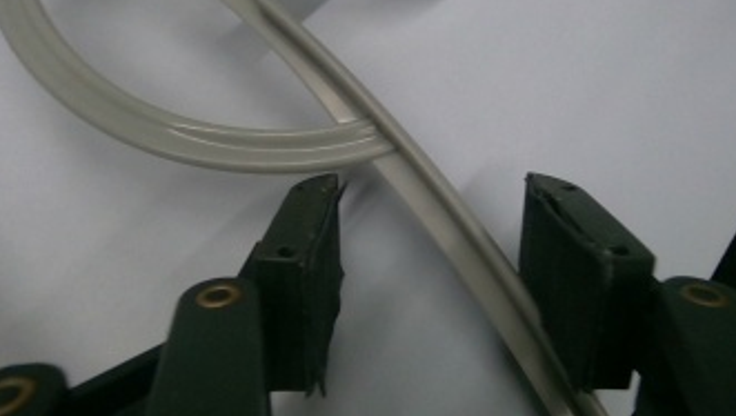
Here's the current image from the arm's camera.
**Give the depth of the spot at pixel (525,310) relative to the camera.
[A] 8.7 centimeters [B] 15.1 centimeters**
[A] 8.7 centimeters

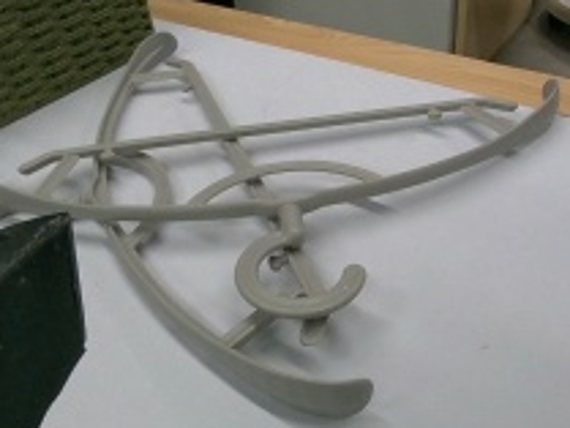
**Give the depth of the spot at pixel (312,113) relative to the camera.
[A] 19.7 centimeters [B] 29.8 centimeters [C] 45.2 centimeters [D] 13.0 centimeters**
[C] 45.2 centimeters

